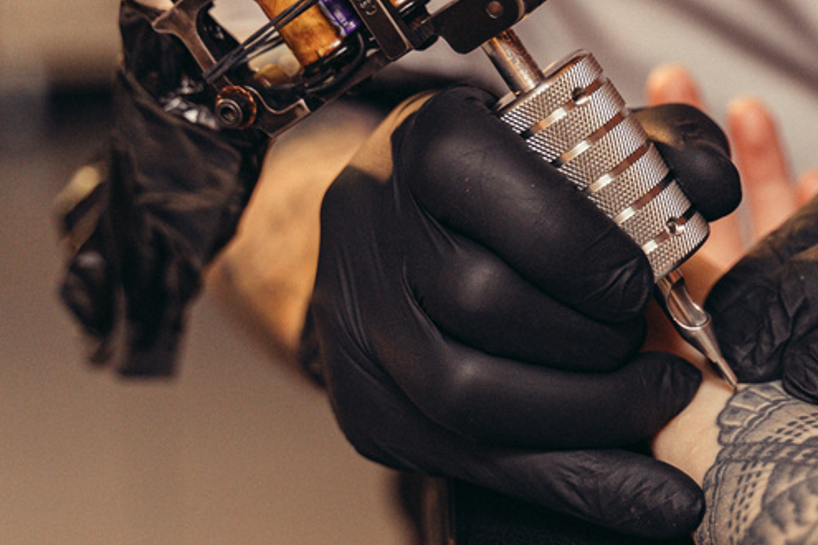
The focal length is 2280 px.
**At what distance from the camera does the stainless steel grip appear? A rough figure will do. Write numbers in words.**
twenty-one inches

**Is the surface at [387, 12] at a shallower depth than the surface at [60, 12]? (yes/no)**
yes

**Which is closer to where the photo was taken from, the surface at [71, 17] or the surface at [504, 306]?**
the surface at [504, 306]

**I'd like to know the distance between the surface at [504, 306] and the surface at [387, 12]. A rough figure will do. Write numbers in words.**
three inches

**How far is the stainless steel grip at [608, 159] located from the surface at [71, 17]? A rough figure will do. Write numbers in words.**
eighty-two inches

